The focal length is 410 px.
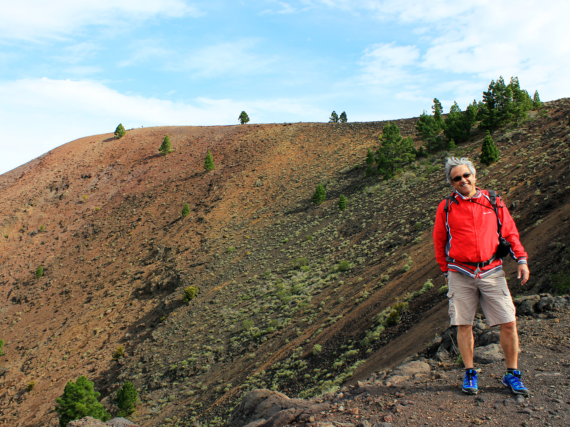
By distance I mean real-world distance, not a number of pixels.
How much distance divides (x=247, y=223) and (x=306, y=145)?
1694 centimetres

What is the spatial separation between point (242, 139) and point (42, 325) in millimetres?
32250

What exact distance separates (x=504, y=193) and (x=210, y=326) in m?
17.7

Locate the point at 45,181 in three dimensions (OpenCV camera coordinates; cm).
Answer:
(-3262, -435, 5445)

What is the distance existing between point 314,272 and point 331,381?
468 inches

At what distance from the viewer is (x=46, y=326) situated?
110ft

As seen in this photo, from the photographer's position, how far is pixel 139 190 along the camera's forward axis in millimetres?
48634

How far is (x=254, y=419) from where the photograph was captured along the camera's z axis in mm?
7171

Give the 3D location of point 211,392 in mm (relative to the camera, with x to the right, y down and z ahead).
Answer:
(-3216, 7881, 17863)

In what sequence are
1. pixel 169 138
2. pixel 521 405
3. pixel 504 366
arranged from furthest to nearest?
pixel 169 138 → pixel 504 366 → pixel 521 405

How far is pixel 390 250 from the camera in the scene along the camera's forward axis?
22137mm

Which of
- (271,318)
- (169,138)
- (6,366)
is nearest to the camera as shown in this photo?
(271,318)

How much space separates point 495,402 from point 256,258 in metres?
25.6

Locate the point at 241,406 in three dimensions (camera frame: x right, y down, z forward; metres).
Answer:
(-0.91, 3.97, 8.40)

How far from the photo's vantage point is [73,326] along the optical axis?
104 feet

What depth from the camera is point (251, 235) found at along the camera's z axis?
33.9 metres

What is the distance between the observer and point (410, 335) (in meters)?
11.9

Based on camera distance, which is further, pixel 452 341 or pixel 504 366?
pixel 452 341

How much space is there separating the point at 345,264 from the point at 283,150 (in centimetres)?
2804

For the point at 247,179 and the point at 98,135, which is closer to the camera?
the point at 247,179

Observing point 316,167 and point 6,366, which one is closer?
point 6,366

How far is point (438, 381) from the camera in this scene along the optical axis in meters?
5.67

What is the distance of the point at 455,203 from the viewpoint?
5062 millimetres
